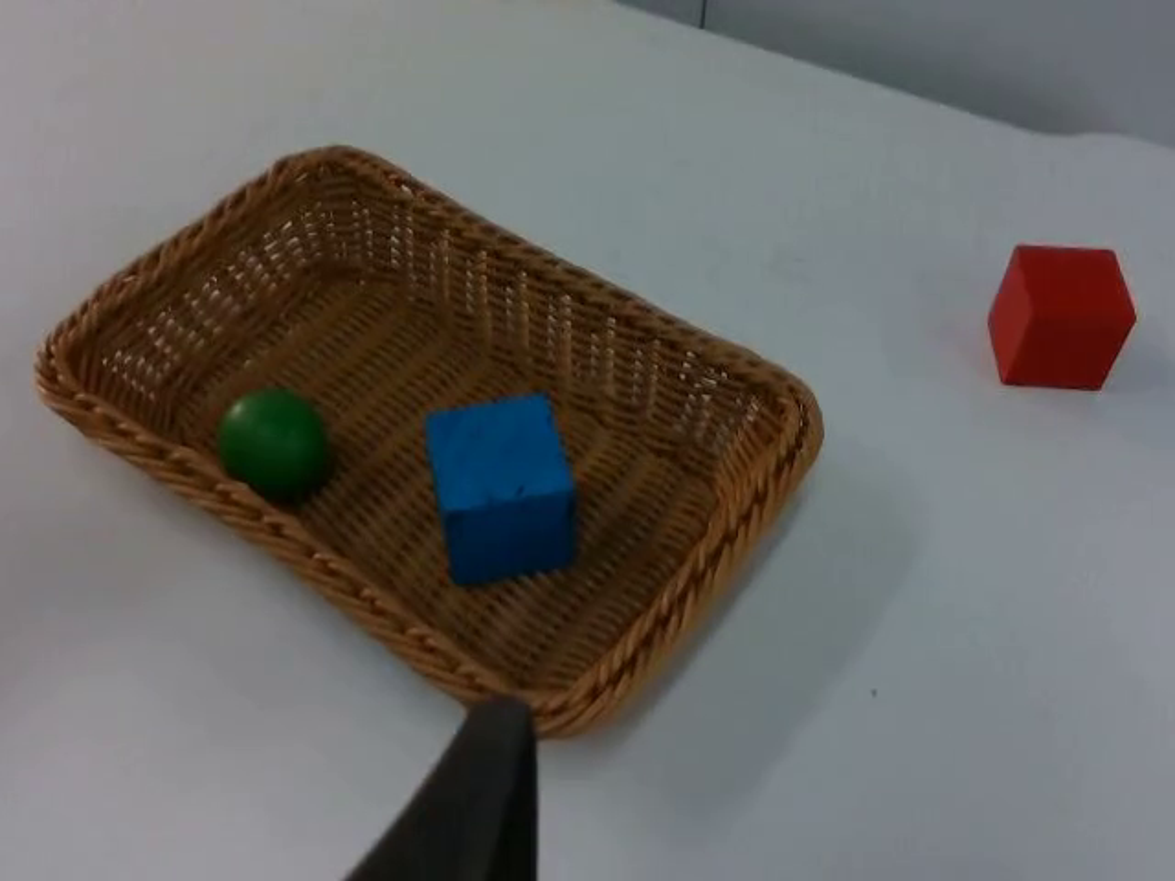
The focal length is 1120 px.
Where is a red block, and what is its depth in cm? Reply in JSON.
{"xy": [1062, 311], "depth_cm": 51.9}
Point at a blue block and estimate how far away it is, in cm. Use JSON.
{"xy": [503, 485], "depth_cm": 41.8}
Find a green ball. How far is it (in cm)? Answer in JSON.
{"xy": [270, 435], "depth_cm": 45.2}
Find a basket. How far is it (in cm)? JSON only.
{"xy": [336, 283], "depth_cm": 56.3}
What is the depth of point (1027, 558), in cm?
48.7
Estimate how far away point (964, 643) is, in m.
0.457
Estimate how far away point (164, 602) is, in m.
0.454
